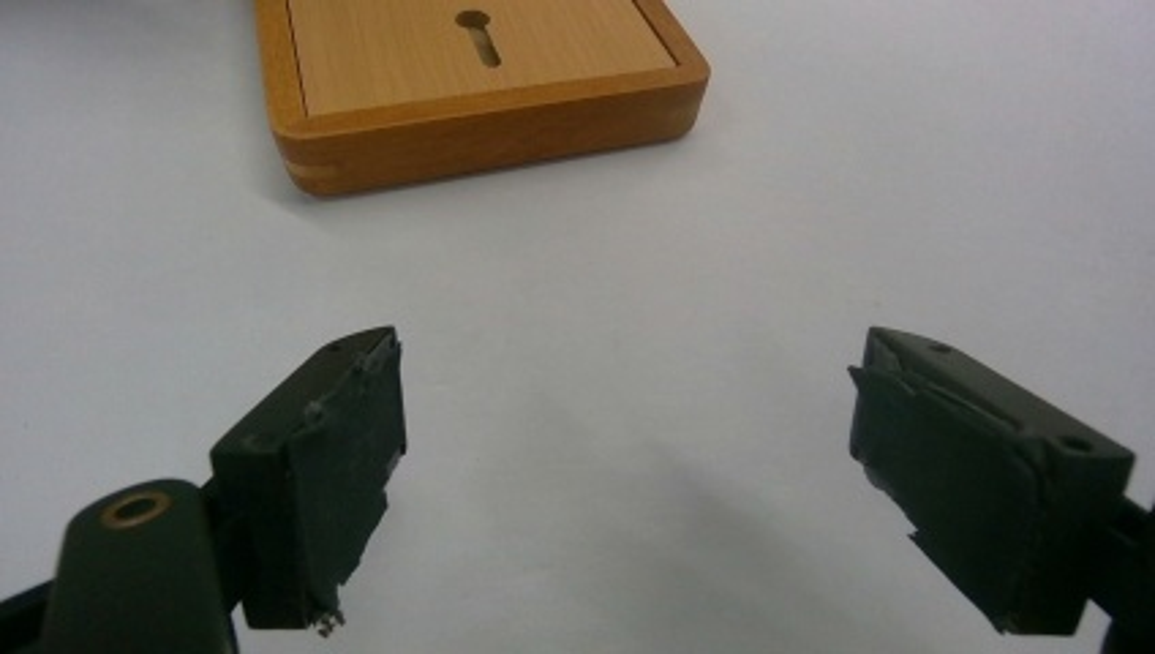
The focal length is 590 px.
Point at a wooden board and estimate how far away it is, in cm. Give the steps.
Position in the image: (423, 88)
Edge pixels: (268, 96), (701, 96)
Apparent span = 701 − 268 = 433 px
Actual span ≈ 11.7 cm
Depth = focal length × actual span ÷ apparent span = 590 × 11.7 ÷ 433 = 15.9 cm
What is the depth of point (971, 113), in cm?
21.2
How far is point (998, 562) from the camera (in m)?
0.065
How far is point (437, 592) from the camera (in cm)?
11.3
